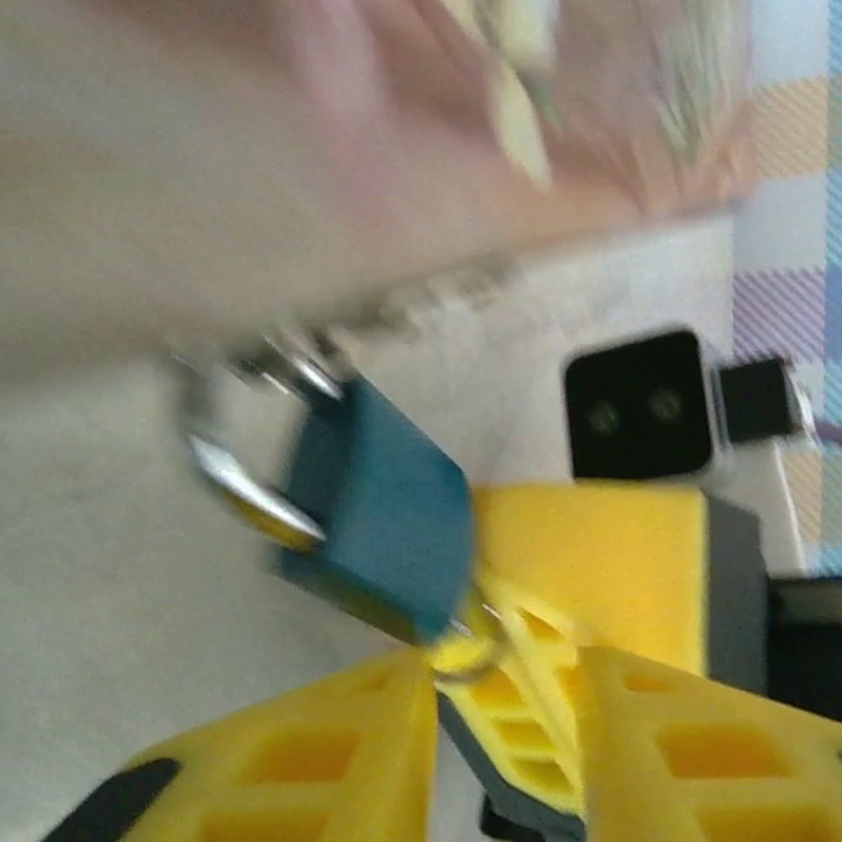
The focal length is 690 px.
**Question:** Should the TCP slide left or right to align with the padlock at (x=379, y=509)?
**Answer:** left

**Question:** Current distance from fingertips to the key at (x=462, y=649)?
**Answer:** 13 millimeters

